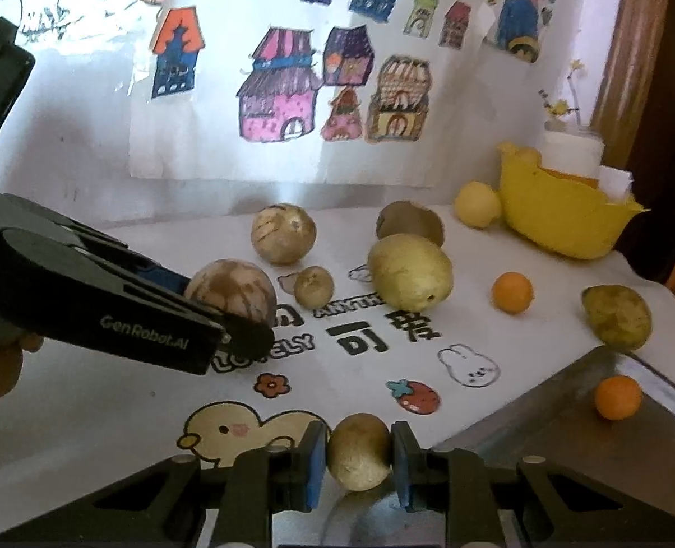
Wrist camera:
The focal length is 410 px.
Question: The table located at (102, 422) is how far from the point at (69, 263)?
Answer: 98 millimetres

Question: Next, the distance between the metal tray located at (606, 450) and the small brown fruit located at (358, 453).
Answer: 179 millimetres

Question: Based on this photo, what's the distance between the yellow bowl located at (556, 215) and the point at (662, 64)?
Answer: 354 millimetres

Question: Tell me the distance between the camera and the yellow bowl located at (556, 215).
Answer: 434 millimetres

